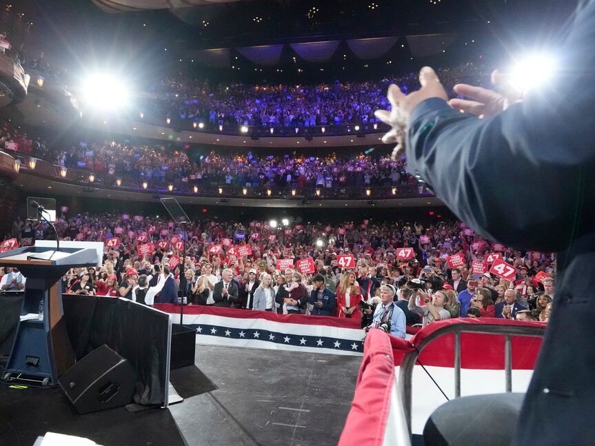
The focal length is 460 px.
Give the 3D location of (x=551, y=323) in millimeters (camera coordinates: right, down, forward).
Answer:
(356, 139, 702)

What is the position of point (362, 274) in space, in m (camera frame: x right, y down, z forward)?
(1.58, 1.25, 11.97)

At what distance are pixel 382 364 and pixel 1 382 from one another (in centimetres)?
450

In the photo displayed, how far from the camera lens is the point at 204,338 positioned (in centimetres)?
687

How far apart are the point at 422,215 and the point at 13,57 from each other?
21.3 meters

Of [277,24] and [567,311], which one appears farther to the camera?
[277,24]

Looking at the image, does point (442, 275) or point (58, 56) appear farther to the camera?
point (58, 56)

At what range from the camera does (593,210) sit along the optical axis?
0.66 meters

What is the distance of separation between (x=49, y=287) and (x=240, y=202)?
22413 millimetres

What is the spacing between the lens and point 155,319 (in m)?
3.98

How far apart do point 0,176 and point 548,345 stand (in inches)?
746

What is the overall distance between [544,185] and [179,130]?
26.4m

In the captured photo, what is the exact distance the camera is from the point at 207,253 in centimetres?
1668

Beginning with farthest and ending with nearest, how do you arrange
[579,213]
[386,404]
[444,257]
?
[444,257], [386,404], [579,213]

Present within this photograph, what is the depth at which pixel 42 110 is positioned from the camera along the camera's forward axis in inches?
784

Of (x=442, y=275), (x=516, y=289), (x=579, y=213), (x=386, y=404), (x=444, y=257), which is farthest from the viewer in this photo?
(x=444, y=257)

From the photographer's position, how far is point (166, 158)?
85.3ft

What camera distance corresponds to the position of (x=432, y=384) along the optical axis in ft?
8.50

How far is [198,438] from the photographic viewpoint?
3.44 m

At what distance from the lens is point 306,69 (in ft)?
95.4

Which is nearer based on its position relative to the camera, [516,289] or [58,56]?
[516,289]

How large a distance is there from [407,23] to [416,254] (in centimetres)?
1119

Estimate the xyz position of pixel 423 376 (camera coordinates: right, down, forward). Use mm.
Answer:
(677, 834, 2675)
